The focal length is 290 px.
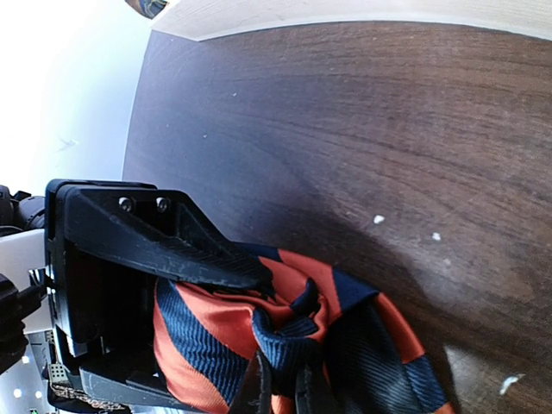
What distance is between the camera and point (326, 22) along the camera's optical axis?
0.114 m

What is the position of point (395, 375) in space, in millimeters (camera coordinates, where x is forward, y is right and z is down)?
(74, 35, 52)

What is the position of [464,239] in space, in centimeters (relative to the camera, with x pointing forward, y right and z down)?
(7.0, 5.1, 0.9)

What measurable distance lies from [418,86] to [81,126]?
2.350 ft

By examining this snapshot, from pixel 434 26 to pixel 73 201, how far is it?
14.1 cm

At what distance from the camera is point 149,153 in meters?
0.368

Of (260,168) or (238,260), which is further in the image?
(260,168)

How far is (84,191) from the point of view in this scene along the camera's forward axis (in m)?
0.092

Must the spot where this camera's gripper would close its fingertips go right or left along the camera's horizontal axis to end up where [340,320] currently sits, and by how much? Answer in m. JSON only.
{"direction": "right", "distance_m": 0.018}

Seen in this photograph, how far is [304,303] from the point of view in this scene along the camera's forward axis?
91 mm

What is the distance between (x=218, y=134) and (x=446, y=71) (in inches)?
5.99

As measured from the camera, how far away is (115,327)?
0.385 ft

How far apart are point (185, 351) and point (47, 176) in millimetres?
706

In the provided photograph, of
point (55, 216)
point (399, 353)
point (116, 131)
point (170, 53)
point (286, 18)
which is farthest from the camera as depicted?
point (116, 131)

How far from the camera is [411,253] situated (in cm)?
8.3

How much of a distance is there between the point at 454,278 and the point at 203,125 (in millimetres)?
199

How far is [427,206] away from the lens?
79 millimetres

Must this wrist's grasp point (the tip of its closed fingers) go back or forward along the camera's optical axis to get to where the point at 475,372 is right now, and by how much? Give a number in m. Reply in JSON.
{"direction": "back", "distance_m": 0.031}

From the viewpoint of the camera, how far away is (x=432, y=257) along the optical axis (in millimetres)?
77

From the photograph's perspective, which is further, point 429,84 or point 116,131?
point 116,131

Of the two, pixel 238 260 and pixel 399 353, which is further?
pixel 238 260

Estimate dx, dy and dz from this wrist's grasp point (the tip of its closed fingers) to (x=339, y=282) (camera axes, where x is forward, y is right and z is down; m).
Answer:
(0.004, 0.019, -0.028)

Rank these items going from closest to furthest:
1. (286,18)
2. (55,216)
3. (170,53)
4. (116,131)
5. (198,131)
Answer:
1. (55,216)
2. (286,18)
3. (198,131)
4. (170,53)
5. (116,131)

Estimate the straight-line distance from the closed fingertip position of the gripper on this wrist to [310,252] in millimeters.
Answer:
45

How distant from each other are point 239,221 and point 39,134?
661mm

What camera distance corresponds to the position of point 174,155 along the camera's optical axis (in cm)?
27.1

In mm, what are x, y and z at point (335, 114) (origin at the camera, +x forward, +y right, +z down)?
(111, 22, -36)
